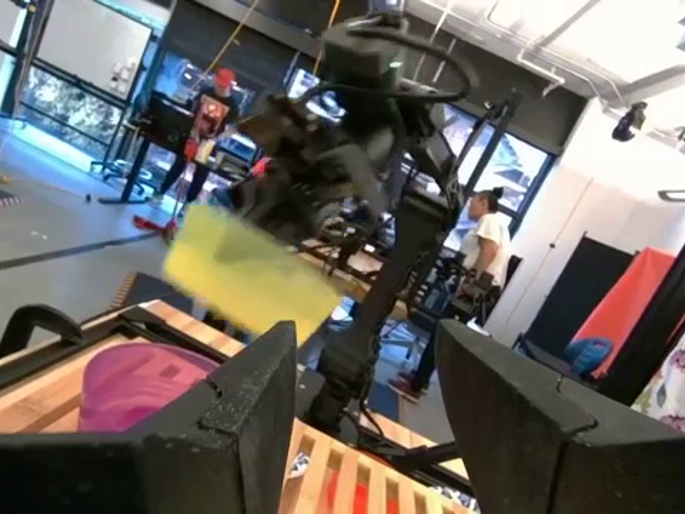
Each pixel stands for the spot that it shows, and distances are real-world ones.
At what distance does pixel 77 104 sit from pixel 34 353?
5450mm

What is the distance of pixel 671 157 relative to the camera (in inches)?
203.97

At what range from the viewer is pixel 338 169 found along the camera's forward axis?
0.324 metres

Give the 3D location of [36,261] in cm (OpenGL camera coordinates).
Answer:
(-189.1, -3.0, -275.9)

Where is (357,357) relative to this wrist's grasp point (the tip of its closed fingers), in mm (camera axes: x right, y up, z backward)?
(16, -135, -602)

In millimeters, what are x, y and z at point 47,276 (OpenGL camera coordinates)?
(-1751, -114, -2657)

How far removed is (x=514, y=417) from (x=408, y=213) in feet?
2.053

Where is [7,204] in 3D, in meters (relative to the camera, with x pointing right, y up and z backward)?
(-2.527, 0.394, -3.364)

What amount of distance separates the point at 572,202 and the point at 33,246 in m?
5.186

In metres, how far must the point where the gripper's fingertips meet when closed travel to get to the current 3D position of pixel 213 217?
0.273

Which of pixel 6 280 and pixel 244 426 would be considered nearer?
pixel 244 426

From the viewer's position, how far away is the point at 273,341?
0.091 metres

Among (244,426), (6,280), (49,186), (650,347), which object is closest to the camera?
(244,426)

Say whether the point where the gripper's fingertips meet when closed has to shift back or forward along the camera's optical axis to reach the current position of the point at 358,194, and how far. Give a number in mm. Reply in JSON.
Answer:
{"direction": "forward", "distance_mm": 227}

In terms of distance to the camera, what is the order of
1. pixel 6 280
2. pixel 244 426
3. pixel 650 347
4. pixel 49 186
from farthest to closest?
pixel 49 186, pixel 6 280, pixel 650 347, pixel 244 426

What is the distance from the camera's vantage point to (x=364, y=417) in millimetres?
870

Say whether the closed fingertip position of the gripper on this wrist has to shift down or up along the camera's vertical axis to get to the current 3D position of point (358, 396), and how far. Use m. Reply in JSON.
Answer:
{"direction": "down", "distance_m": 0.206}

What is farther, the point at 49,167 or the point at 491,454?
the point at 49,167

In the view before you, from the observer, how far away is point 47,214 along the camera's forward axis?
11.675 feet

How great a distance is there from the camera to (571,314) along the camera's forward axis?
4.737 metres

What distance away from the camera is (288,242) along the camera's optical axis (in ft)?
1.233

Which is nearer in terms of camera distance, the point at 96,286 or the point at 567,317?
the point at 96,286

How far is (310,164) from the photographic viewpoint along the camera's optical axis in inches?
14.14

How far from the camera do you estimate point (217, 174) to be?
4.894m

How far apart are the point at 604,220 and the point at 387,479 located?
18.596 ft

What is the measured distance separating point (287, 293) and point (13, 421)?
0.645ft

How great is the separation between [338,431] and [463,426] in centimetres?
69.9
